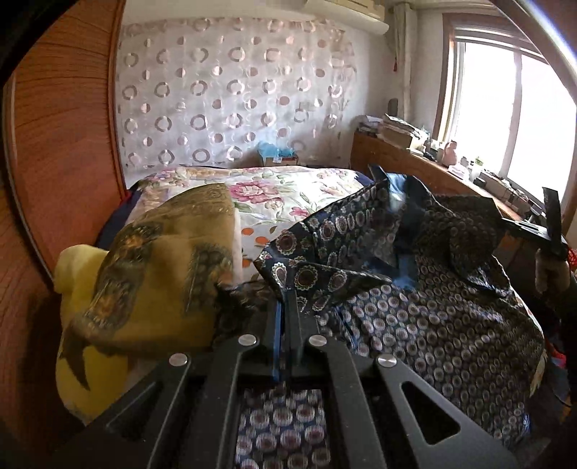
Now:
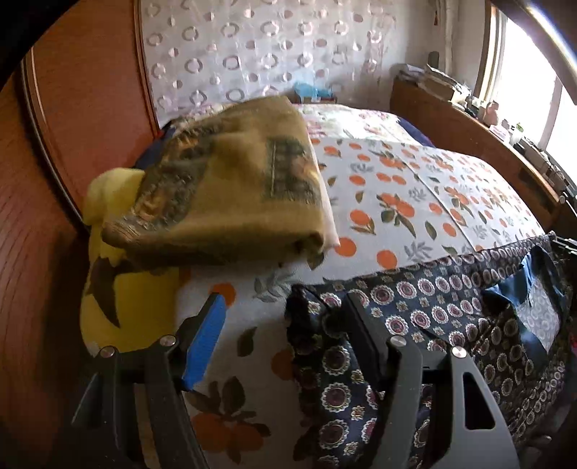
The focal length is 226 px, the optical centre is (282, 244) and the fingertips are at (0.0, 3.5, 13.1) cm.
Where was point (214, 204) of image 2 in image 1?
[147, 314]
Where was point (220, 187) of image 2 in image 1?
[152, 297]
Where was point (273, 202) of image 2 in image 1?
[188, 317]
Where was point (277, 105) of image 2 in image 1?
[212, 200]
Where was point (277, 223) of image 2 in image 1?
[189, 337]
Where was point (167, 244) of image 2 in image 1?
[114, 346]
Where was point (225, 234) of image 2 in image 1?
[154, 343]
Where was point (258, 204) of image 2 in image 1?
[178, 317]
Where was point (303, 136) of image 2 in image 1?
[227, 238]
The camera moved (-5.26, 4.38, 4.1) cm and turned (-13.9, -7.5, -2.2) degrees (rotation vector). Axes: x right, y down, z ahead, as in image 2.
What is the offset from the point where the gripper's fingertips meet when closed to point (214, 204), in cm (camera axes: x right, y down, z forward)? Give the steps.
Same point in image 1: (147, 314)
Lens distortion: too large to triangulate
Depth by eye ≈ 15.9 cm
Right of the camera ≈ -5.0 cm
Down from the camera ≈ -3.0 cm
From the fingertips = (right, down, depth) − fingertips = (-5.0, -3.0, 15.9) − (0.0, 3.5, 13.1) = (-5.0, -6.5, 2.8) cm
Between the fingers? no
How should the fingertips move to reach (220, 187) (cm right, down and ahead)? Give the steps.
Same point in image 1: (152, 297)
Lens distortion: too large to triangulate
Depth by eye ≈ 17.0 cm
Right of the camera ≈ -5.0 cm
Down from the camera ≈ -4.5 cm
From the fingertips = (right, down, depth) − fingertips = (-5.0, -4.5, 17.0) − (0.0, 3.5, 13.1) = (-5.0, -8.0, 3.9) cm
Between the fingers? no
